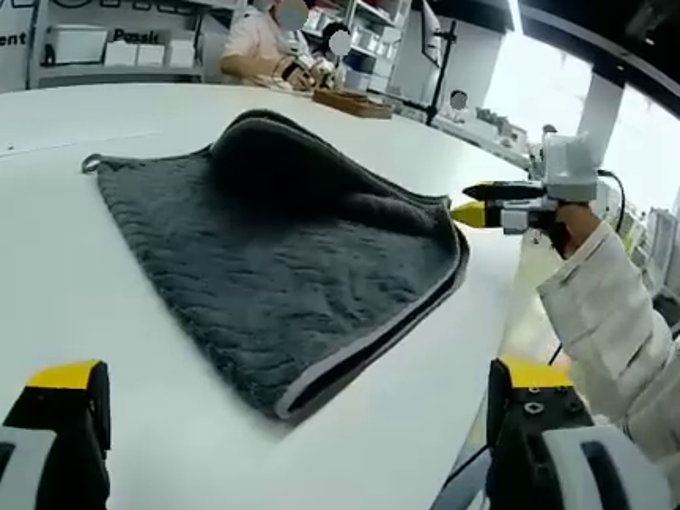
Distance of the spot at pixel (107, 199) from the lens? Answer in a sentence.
From the viewpoint of this photo, the spot at pixel (107, 199) is 0.269 meters away.
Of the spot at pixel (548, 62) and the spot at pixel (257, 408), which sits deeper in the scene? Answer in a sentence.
Of the spot at pixel (548, 62) and the spot at pixel (257, 408), the more distant from the viewpoint is the spot at pixel (548, 62).
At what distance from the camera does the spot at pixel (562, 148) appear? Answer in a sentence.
The estimated depth of the spot at pixel (562, 148) from the camera is 0.296 meters.
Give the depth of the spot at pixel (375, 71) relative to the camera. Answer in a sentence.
The spot at pixel (375, 71) lies at roughly 4.539 meters from the camera.
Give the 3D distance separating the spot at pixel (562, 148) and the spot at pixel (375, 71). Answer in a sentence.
The Euclidean distance from the spot at pixel (562, 148) to the spot at pixel (375, 71) measures 5.021 meters.
